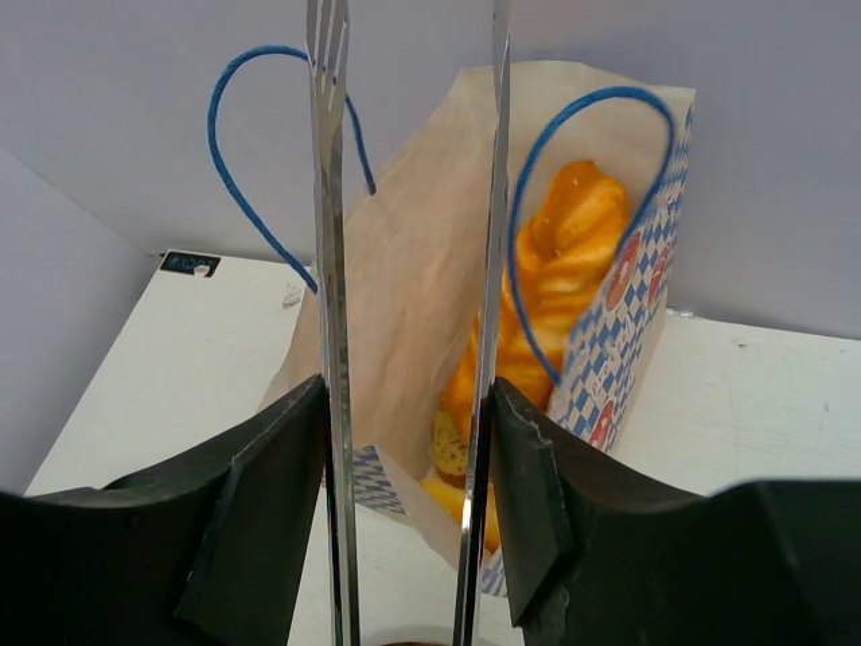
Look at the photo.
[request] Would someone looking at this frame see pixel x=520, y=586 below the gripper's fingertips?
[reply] Yes.
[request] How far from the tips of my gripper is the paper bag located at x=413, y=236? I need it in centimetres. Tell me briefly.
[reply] Straight-line range from the fingertips to the paper bag located at x=413, y=236: 23.4 centimetres.
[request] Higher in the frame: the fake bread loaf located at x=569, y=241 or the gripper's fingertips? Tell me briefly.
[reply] The fake bread loaf located at x=569, y=241 is higher in the frame.
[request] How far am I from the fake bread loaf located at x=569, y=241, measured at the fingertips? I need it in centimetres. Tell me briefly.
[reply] The fake bread loaf located at x=569, y=241 sits 26.0 centimetres from the gripper's fingertips.
